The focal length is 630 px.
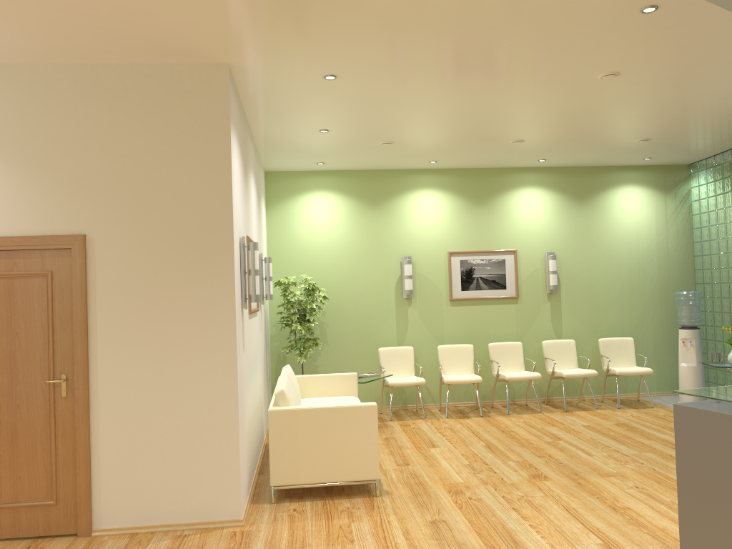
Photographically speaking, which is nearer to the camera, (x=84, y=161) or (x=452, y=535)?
(x=452, y=535)

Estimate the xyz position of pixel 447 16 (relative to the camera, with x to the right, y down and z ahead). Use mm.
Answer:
(509, -1616, 3974)

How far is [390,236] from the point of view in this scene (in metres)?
8.86

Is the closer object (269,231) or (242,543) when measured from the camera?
(242,543)

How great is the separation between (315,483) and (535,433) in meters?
3.08

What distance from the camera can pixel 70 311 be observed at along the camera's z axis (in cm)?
449

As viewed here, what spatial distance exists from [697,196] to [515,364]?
3631mm

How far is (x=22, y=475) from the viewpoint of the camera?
14.5ft

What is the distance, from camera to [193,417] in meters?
4.54

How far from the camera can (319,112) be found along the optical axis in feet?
19.6

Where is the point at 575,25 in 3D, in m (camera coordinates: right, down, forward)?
(1.38, -1.64, 4.17)

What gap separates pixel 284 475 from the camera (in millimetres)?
5004

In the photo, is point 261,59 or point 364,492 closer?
point 261,59

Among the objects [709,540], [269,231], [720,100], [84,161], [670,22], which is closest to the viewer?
[709,540]

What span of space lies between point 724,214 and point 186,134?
7249mm

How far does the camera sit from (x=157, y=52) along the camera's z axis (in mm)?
4391

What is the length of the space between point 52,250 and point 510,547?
3691mm

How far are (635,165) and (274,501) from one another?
713cm

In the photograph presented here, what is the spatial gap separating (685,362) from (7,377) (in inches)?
306

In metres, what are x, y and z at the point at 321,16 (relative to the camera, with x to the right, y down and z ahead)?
(-0.28, -1.59, 3.90)

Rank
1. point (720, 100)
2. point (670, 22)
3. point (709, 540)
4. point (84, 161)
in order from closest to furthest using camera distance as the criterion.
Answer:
point (709, 540)
point (670, 22)
point (84, 161)
point (720, 100)

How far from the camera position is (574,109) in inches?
242

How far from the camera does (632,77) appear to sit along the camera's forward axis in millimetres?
5274
